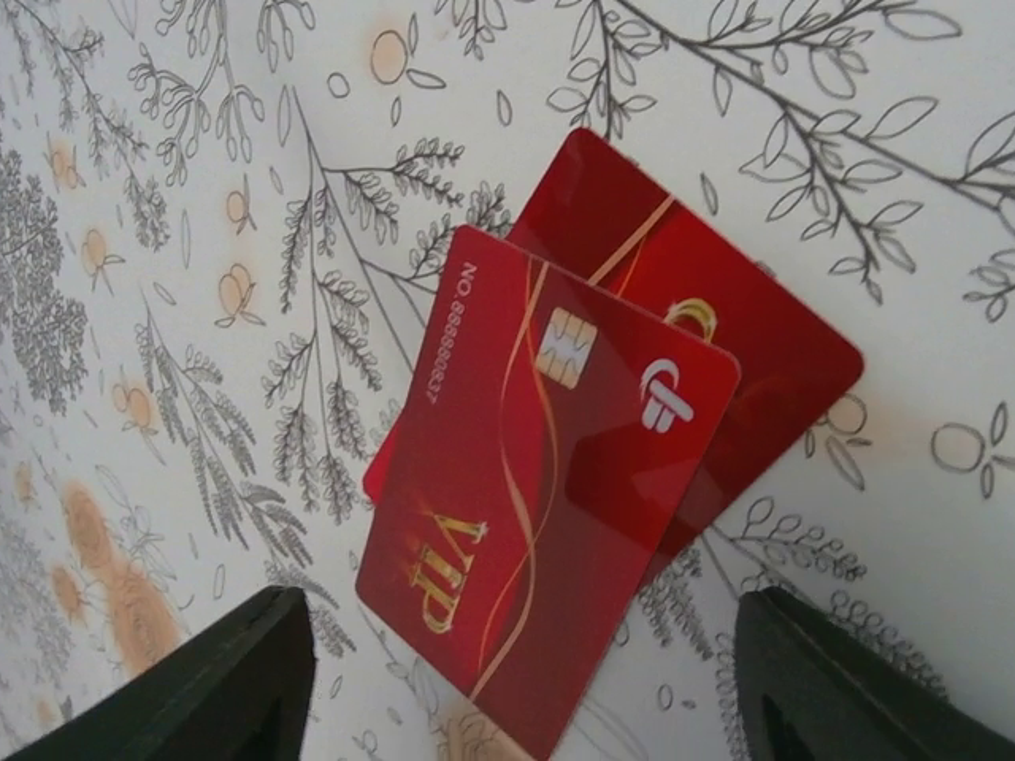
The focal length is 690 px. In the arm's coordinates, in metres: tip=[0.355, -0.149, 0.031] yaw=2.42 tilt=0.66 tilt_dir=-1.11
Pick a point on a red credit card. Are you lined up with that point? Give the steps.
Red credit card: at (565, 405)
Spot straight below the gripper: (605, 566)
Error right in the image ~ -0.008 m
Error up in the image ~ 0.026 m
Image right, in the arm's axes = (cos(yaw), sin(yaw)) = (cos(2.42), sin(2.42)) = (-0.751, 0.661)
Image up, in the arm's axes = (-sin(yaw), cos(yaw)) = (-0.661, -0.751)
Move = error right * image right + error up * image up = -0.008 * (-0.751, 0.661) + 0.026 * (-0.661, -0.751) = (-0.011, -0.025) m
New position = tip + move = (0.355, -0.149) + (-0.011, -0.025) = (0.344, -0.174) m
Distance to move = sqrt((-0.011)**2 + (-0.025)**2) = 0.027 m
Lined up (within 0.02 m)? 0.027 >= 0.02, so no
